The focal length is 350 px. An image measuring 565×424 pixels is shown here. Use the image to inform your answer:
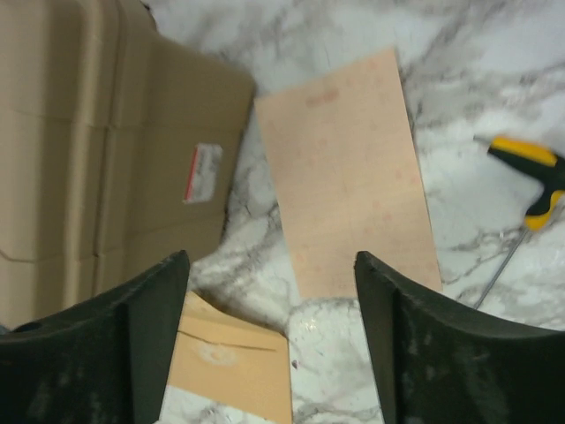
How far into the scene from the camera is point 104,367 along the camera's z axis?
0.080 meters

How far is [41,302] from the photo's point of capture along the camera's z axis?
0.220m

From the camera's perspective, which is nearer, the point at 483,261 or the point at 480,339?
the point at 480,339

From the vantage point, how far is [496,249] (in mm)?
273

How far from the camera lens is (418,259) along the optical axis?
11.92 inches

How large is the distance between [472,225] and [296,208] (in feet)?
0.524

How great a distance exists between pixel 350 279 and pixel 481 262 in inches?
4.48

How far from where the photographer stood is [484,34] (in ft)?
0.840

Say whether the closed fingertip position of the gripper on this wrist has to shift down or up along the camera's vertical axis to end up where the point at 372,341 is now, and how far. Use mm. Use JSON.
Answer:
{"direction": "down", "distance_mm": 26}

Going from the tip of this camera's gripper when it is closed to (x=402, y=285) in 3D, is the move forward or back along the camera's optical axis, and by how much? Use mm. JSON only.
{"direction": "back", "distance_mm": 48}

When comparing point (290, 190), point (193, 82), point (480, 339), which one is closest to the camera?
point (480, 339)

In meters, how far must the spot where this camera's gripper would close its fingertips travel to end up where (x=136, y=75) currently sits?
0.149

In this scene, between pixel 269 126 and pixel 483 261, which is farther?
pixel 269 126

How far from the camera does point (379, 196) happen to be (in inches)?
12.25

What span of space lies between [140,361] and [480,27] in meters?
0.306

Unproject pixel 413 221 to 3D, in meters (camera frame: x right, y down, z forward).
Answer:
(0.111, 0.006, 0.300)

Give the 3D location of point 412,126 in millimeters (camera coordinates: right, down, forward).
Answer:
(107, -74, 289)

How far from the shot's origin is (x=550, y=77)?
0.792 ft

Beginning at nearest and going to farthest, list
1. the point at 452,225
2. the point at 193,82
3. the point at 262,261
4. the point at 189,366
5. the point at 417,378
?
the point at 417,378, the point at 193,82, the point at 452,225, the point at 262,261, the point at 189,366

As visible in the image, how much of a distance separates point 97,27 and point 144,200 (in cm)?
12.1

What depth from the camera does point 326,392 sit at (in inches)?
14.49

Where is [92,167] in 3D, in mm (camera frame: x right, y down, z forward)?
(-117, -29, 208)

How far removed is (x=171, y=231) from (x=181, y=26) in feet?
0.794

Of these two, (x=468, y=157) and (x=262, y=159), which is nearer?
(x=468, y=157)

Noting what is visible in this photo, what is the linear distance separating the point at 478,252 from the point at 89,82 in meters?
0.298

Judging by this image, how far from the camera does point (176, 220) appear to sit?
1.019 feet

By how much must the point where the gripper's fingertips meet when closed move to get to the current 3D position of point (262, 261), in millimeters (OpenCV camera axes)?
(-19, 33, 233)
